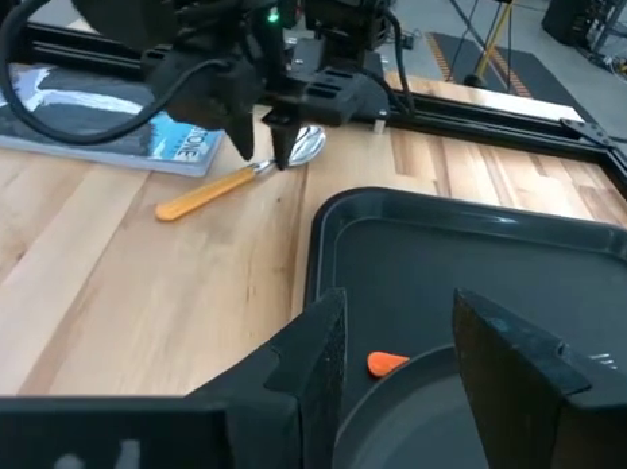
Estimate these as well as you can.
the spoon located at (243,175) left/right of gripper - left
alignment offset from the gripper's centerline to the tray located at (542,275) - right 15 centimetres, down 12 centimetres
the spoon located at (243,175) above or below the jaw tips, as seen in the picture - above
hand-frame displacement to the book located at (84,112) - left 28 centimetres, up 1 centimetre, forward 34 centimetres
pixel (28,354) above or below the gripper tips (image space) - below
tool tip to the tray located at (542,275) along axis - 26 centimetres
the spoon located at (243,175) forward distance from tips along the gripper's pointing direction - 29 centimetres
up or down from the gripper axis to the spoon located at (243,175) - down
